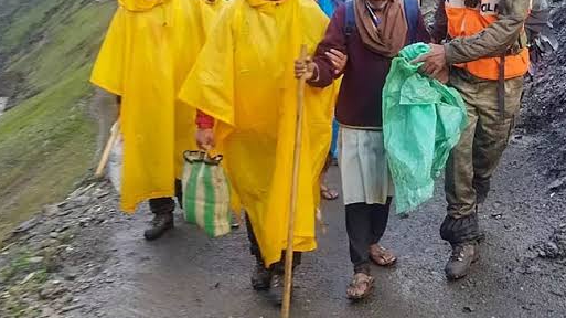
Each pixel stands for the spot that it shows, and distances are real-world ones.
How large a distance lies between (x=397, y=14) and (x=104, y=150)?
3.74 metres

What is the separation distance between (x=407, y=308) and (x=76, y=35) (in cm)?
6028

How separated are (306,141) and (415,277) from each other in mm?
1331

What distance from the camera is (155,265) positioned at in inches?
259

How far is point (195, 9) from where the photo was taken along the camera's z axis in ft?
22.5

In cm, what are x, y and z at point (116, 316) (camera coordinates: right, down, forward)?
(-116, 110, 583)

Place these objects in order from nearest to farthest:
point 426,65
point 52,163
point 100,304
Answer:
point 426,65, point 100,304, point 52,163

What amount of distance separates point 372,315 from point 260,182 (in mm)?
1166

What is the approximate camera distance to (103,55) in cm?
689

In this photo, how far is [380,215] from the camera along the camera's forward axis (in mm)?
5581

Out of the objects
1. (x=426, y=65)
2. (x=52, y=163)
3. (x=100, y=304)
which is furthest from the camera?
(x=52, y=163)

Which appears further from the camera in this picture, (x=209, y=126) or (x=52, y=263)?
(x=52, y=263)

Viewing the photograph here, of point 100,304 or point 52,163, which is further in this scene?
point 52,163

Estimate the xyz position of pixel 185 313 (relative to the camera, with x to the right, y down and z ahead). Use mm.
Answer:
(-676, 1075, 5814)

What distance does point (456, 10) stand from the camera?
5.12 metres

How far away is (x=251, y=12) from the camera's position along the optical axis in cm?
525

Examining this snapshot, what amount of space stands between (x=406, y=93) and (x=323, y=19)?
0.81 metres

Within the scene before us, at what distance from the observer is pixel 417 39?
515 cm

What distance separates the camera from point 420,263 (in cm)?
603

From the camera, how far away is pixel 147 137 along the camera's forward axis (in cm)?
685

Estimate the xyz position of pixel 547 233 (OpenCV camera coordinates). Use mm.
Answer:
(1954, 552, 5965)

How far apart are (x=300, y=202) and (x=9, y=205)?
21343 millimetres

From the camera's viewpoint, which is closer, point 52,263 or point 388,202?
point 388,202
